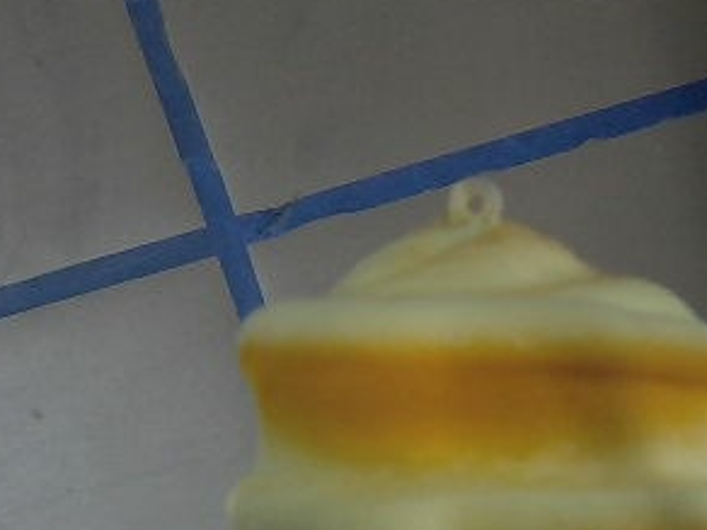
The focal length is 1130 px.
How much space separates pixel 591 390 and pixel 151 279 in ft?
0.912

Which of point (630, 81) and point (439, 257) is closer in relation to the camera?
point (439, 257)

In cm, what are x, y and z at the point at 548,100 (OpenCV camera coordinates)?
(6.2, -5.2, 36.3)

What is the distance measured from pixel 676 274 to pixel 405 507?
11.32 inches

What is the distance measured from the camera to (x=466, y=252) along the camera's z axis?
125mm

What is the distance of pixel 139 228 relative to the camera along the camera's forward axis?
0.371 meters

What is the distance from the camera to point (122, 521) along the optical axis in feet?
1.300

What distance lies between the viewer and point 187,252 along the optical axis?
37.3 cm

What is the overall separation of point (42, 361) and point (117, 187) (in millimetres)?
65

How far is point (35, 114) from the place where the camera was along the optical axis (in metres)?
0.361

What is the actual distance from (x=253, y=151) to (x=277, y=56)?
0.030 metres

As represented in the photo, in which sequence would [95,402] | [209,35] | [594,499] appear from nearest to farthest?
[594,499] < [209,35] < [95,402]

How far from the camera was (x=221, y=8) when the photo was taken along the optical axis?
35.4 centimetres

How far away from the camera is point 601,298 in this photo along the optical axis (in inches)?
4.55

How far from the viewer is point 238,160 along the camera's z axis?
36.6 cm

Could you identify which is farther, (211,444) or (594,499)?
(211,444)

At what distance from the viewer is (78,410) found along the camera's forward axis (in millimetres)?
386

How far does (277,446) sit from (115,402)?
0.901ft

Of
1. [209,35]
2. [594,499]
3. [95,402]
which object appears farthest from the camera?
[95,402]

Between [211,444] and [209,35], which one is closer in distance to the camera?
[209,35]

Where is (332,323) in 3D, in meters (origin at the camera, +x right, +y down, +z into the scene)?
(-0.002, 0.006, 0.116)

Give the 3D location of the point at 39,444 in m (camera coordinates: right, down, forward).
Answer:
(-0.108, 0.062, 0.388)
